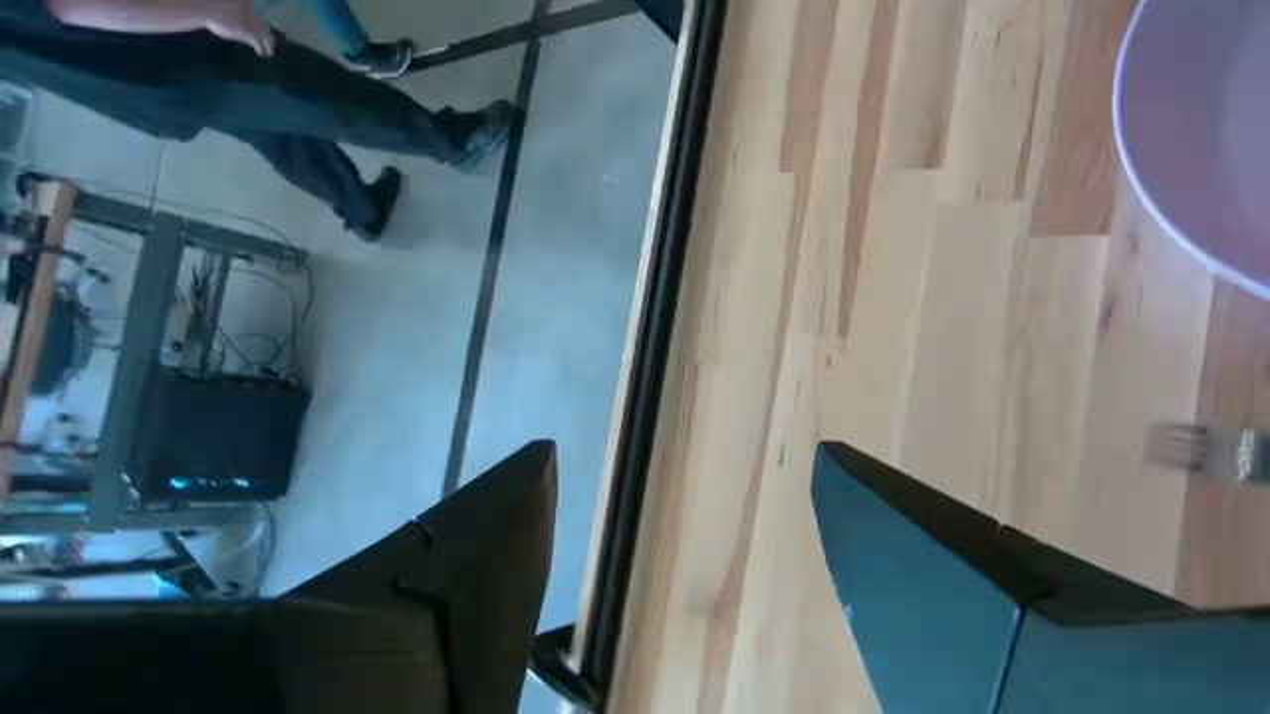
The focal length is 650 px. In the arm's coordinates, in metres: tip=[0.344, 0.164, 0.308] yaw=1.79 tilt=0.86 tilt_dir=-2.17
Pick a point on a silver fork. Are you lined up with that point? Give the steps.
Silver fork: at (1215, 453)
Where the gripper would land if it went straight down: (1018, 502)
Offset right in the picture ≈ 0.085 m
Offset up in the picture ≈ 0.022 m
Picture right, in the arm's axes = (cos(yaw), sin(yaw)) = (cos(1.79), sin(1.79)) = (-0.217, 0.976)
Picture up, in the arm's axes = (-sin(yaw), cos(yaw)) = (-0.976, -0.217)
Move = offset right * picture right + offset up * picture up = 0.085 * (-0.217, 0.976) + 0.022 * (-0.976, -0.217) = (-0.040, 0.078) m
New position = tip + move = (0.344, 0.164) + (-0.040, 0.078) = (0.304, 0.242) m
Distance to move = sqrt((-0.040)^2 + 0.078^2) = 0.088 m
Lined up (within 0.02 m)? 0.088 >= 0.02, so no
